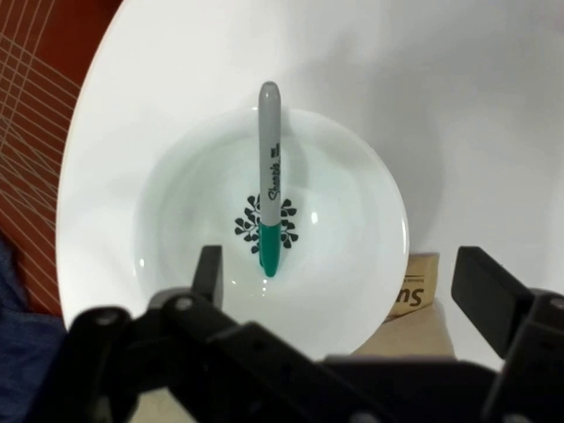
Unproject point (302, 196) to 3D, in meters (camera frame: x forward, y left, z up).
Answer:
(0.282, -0.013, 0.010)

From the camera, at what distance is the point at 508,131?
0.292 meters

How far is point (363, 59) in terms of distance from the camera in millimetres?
276

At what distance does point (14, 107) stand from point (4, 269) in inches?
8.02

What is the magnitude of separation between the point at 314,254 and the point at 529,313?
0.584ft

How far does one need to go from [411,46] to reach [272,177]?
13.2cm

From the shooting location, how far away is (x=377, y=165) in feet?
0.725

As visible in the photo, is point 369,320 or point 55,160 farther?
point 55,160

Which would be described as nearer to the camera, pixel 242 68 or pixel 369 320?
pixel 369 320

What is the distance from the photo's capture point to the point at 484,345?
318 mm

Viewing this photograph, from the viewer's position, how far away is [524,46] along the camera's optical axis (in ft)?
0.926

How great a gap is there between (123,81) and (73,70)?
30.9cm

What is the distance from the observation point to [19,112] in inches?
20.24

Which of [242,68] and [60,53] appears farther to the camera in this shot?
[60,53]

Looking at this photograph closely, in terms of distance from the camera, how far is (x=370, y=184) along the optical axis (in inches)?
9.22

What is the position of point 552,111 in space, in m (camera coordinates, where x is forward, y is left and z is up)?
(0.292, -0.175, 0.065)

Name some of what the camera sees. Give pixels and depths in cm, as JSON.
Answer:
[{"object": "white bowl", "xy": [358, 194], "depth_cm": 24.8}, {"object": "green marker", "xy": [269, 175], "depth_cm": 22.6}]

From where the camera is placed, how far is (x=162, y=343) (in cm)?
11.0
